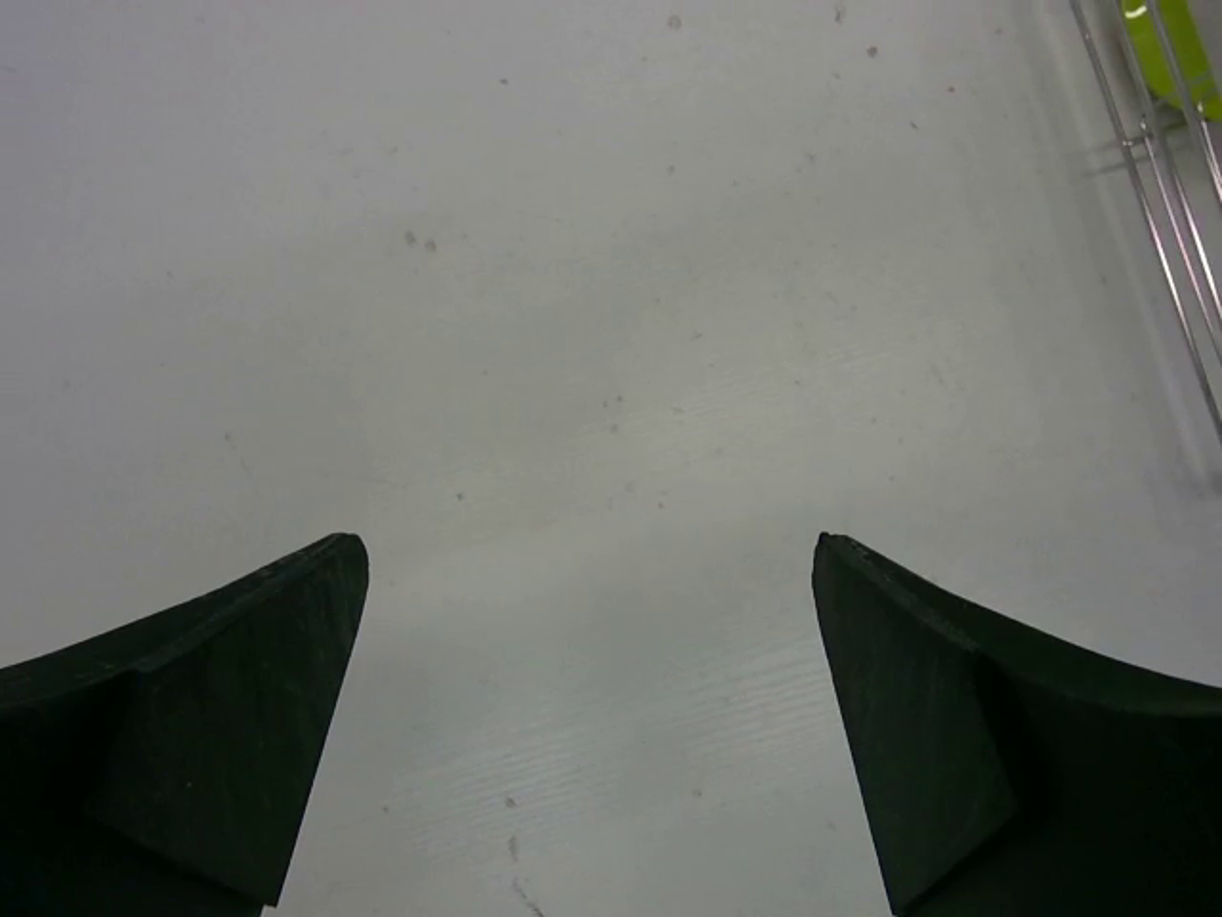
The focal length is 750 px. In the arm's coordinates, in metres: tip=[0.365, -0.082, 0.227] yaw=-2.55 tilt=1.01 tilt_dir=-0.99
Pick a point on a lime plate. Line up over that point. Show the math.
Lime plate: pixel (1180, 41)
Spot straight below the gripper: (598, 556)
Offset right in the image ≈ 0.297 m
Offset up in the image ≈ 0.259 m
Image right, in the arm's axes = (cos(yaw), sin(yaw)) = (cos(-2.55), sin(-2.55)) = (-0.830, -0.558)
Image up, in the arm's axes = (-sin(yaw), cos(yaw)) = (0.558, -0.830)
Move = offset right · image right + offset up · image up = 0.297 · (-0.830, -0.558) + 0.259 · (0.558, -0.830) = (-0.102, -0.381) m
Target = tip + move = (0.365, -0.082) + (-0.102, -0.381) = (0.263, -0.463) m
Distance to move = √((-0.102)² + (-0.381)²) = 0.394 m
Already lined up (within 0.02 m)? 0.394 ≥ 0.02, so no
